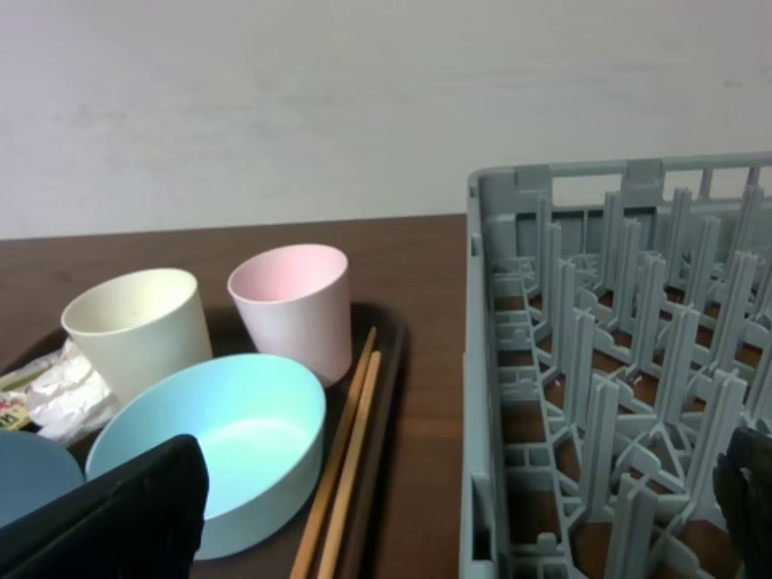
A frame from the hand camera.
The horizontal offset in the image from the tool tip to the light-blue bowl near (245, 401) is 0.14 m to the left.
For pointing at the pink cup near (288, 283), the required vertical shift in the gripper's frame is down.
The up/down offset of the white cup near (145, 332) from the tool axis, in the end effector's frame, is 0.08 m down.
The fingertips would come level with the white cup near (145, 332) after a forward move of 0.19 m.
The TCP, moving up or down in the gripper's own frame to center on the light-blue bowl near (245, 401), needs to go 0.13 m down.
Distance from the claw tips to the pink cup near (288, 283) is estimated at 0.31 m.
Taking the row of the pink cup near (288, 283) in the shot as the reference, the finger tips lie below it.
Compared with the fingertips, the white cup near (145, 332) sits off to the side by 0.18 m to the left.
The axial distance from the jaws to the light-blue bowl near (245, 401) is 0.20 m.
